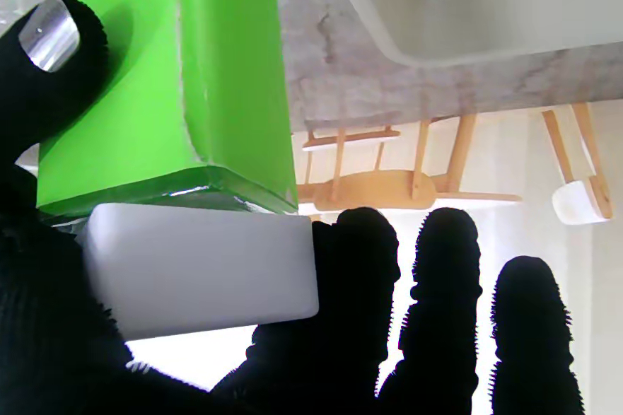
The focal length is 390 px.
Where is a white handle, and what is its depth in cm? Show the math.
Location: (202, 273)
Edge pixels: (90, 276), (313, 247)
Apparent size = √((313 − 90)² + (276 − 247)²) = 225 px
Actual size ≈ 4.9 cm
Depth = focal length × actual size / apparent size = 390 × 4.9 / 225 = 8.5 cm
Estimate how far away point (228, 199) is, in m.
0.105
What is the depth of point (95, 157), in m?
0.100
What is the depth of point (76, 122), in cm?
10.3
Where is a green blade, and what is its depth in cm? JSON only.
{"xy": [166, 83], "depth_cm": 9.6}
